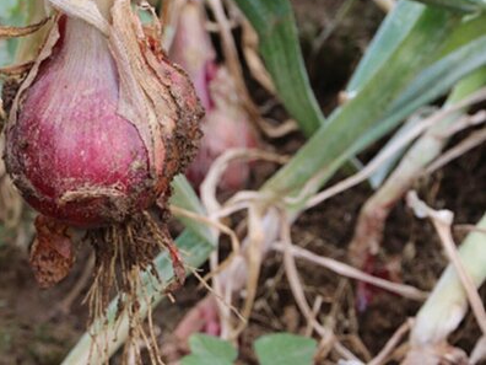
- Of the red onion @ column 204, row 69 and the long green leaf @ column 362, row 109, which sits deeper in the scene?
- The red onion
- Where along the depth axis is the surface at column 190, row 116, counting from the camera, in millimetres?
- 487 mm
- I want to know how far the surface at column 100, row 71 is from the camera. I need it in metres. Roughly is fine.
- 0.48 m
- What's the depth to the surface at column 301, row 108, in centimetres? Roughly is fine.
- 64 cm
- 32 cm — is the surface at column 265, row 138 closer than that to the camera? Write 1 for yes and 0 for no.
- 0
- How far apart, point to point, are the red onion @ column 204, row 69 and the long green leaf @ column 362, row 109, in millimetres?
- 119 mm
